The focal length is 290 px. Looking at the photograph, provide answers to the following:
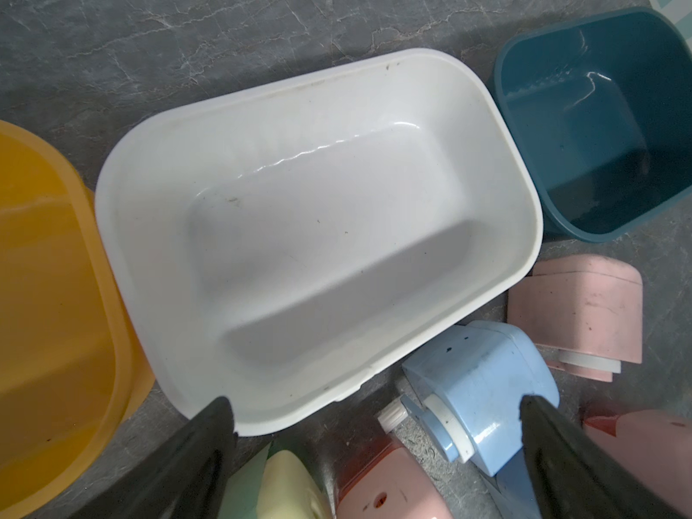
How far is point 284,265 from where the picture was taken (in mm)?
219

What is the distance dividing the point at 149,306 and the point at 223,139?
0.10 m

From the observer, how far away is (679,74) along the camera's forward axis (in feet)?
0.85

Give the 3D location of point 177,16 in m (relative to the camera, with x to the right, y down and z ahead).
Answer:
(-0.130, -0.178, 0.235)

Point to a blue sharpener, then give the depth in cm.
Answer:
(485, 382), 15.3 cm

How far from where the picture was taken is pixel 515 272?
0.18 metres

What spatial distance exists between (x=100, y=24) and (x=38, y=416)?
24.7 centimetres

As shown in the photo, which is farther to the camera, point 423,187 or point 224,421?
point 423,187

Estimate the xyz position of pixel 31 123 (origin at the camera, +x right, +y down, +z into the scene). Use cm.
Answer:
(-20.4, -8.3, 20.8)

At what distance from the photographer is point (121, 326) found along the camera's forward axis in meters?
0.14

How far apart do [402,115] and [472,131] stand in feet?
0.19

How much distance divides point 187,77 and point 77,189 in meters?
0.13

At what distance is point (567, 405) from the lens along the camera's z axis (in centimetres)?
24.4

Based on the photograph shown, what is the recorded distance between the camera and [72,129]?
0.21 metres

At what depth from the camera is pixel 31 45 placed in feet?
0.71

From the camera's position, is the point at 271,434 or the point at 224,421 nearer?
the point at 224,421

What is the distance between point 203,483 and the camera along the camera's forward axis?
0.298ft

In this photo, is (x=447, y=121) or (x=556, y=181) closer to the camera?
(x=447, y=121)
